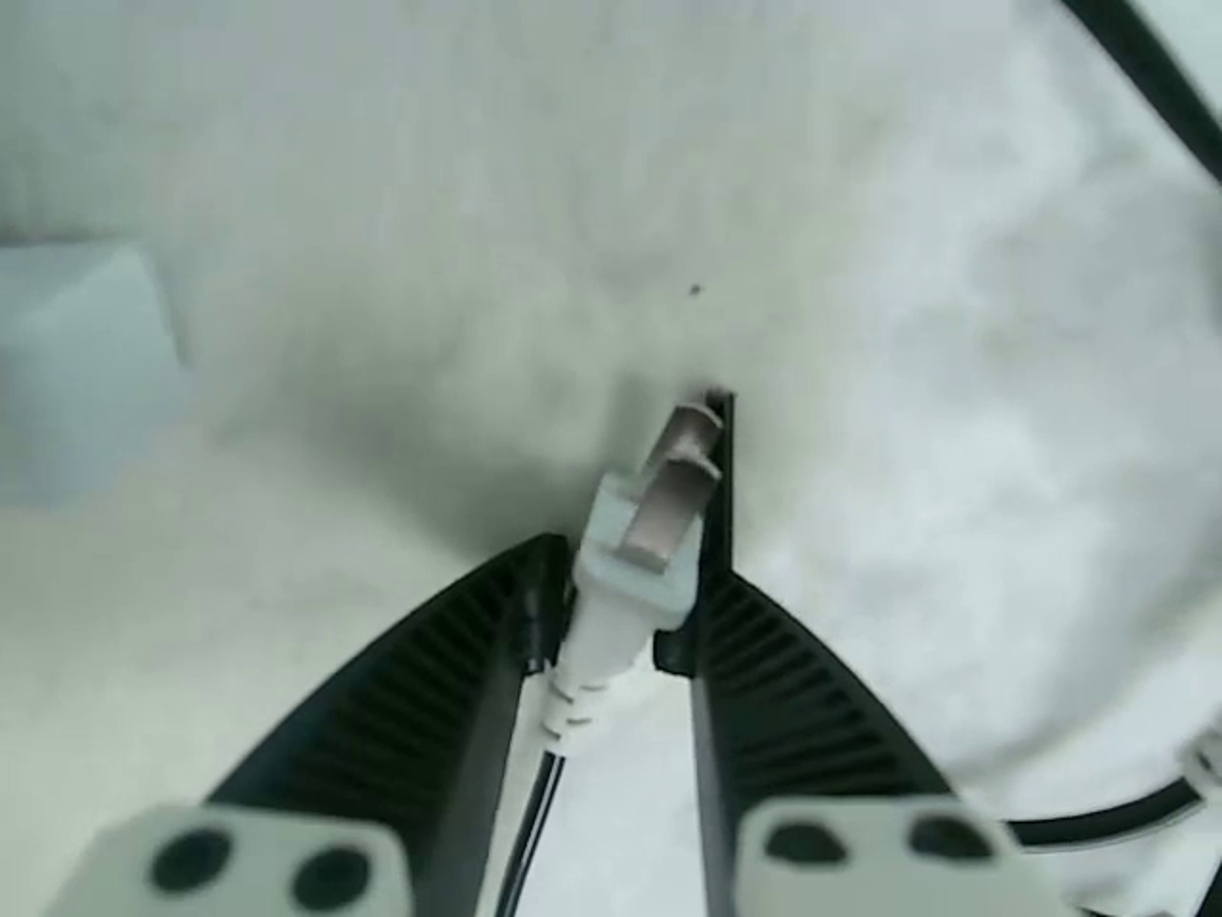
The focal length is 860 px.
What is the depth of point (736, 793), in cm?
8.8
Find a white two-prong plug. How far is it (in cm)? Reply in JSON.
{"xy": [634, 539], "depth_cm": 11.4}
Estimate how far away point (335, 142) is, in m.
0.11
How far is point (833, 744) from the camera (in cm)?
9.3
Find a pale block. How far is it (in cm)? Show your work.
Position in the image: (84, 363)
Edges: (92, 243), (92, 490)
Size in pixels = 490 - 243 = 247 px
Real size ≈ 3.3 cm
Depth = focal length · real size / size in pixels = 860 · 3.3 / 247 = 11.5 cm
